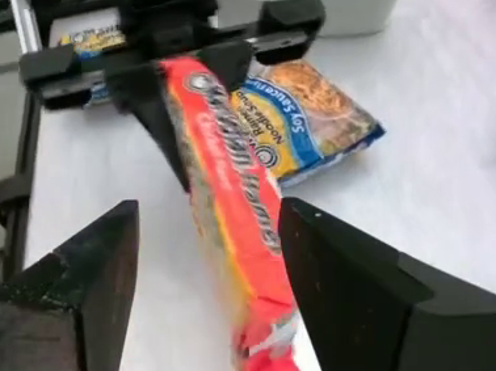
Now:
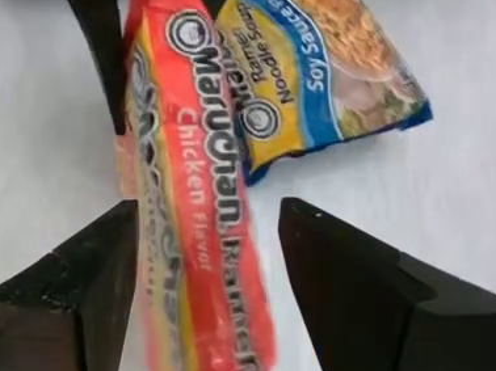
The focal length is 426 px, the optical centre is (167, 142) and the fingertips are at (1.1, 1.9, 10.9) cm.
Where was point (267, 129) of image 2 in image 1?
[270, 161]
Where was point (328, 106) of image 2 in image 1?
[309, 140]
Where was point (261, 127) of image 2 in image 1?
[267, 161]
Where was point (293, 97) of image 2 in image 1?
[284, 139]
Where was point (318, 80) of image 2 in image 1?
[299, 125]
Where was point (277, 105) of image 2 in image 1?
[274, 146]
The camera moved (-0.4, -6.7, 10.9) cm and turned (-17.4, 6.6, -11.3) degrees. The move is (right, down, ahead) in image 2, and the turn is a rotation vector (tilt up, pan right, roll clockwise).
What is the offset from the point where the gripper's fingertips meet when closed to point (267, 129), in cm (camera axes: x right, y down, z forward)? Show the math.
In image 1: (270, 161)
Lens distortion: small
Corrected for the turn = (270, 161) rotated by (17.4, -6.6, 11.3) degrees = (228, 46)
Parallax in y = 46 - 129 = -83 px
Pixels from centre = 46 - 142 = -96 px
Depth = (focal length · move down - pixels from centre · move ahead) / parallax = (426 · (-6.7) - (-96) · 10.9) / (-83) = (-2854.2 - (-1046.4)) / (-83) = -1807.8 / (-83) = 21.8 cm
Right of the camera = (x - centre x) · depth / focal length = (267 - 167) · 21.8 / 426 = 5.1 cm
Down from the camera = (y - centre y) · depth / focal length = (129 - 142) · 21.8 / 426 = -0.7 cm
From the fingertips = (right, down, depth) - fingertips = (5.1, -0.7, 21.8) - (1.1, 1.9, 10.9) = (4.0, -2.6, 10.9) cm
Is that point where the fingertips would close? no
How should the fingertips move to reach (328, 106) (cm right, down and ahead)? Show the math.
In image 1: (309, 140)
Lens distortion: small
Corrected for the turn = (309, 140) rotated by (17.4, -6.6, 11.3) degrees = (271, 33)
Parallax in y = 33 - 106 = -73 px
Pixels from centre = 33 - 142 = -109 px
Depth = (focal length · move down - pixels from centre · move ahead) / parallax = (426 · (-6.7) - (-109) · 10.9) / (-73) = (-2854.2 - (-1188.1)) / (-73) = -1666.1 / (-73) = 22.8 cm
Right of the camera = (x - centre x) · depth / focal length = (328 - 167) · 22.8 / 426 = 8.6 cm
Down from the camera = (y - centre y) · depth / focal length = (106 - 142) · 22.8 / 426 = -1.9 cm
From the fingertips = (right, down, depth) - fingertips = (8.6, -1.9, 22.8) - (1.1, 1.9, 10.9) = (7.5, -3.8, 11.9) cm
Is that point where the fingertips would close? no
